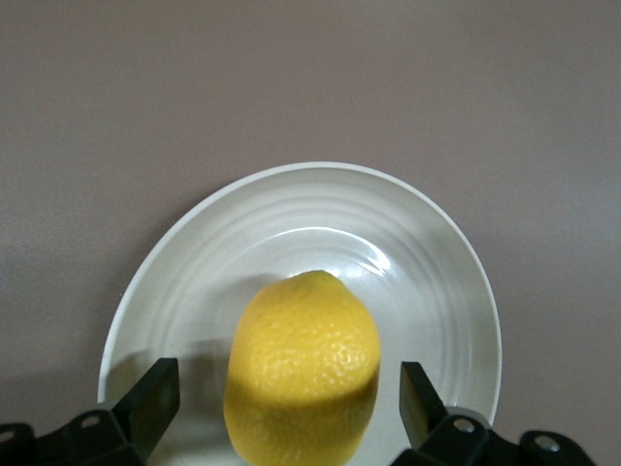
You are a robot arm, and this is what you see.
Operator: I need the distance between the fingertips and the lemon. In cm, please. Just the number.
Robot: 4.0
